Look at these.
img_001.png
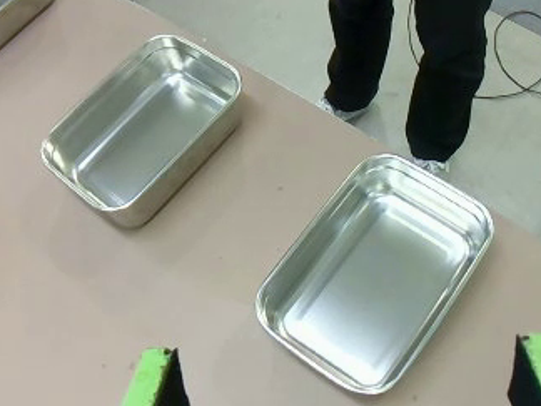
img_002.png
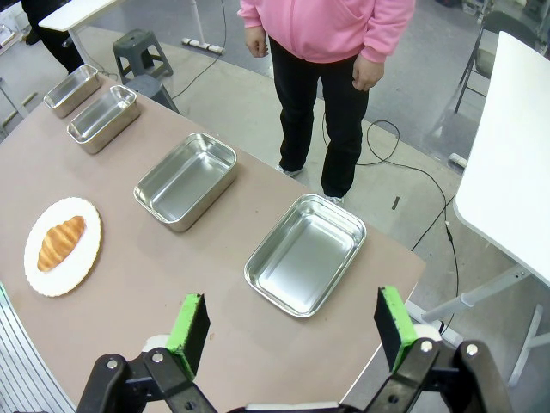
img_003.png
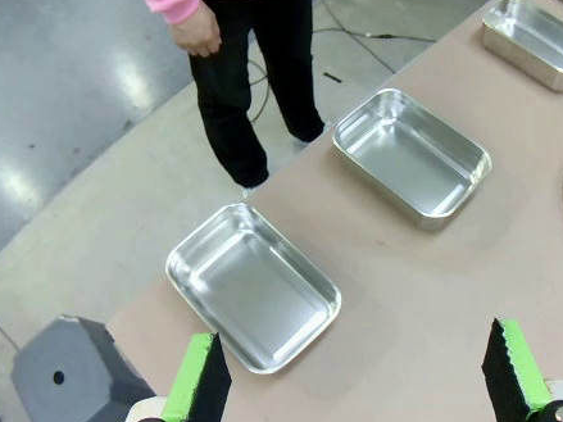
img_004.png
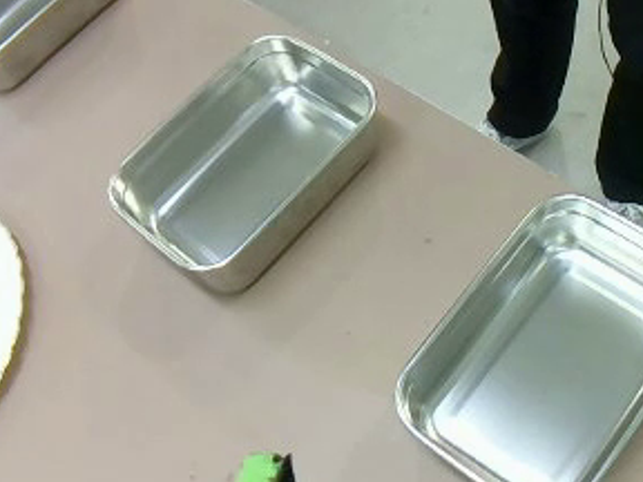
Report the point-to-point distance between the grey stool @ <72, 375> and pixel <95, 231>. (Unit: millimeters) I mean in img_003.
838 millimeters
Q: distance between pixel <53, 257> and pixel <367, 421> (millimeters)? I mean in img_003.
1590 millimeters
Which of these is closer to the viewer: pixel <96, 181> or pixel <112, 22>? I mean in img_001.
Pixel <96, 181>
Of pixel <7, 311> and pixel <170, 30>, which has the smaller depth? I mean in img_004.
Pixel <7, 311>
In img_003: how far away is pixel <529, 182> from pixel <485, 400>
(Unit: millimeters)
298 millimeters
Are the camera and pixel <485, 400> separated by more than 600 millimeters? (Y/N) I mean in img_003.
N
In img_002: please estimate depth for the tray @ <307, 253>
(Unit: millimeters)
522 millimeters
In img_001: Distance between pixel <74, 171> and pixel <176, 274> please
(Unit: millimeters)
159 millimeters
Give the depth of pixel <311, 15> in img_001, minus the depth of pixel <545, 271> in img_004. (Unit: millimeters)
1378 millimeters
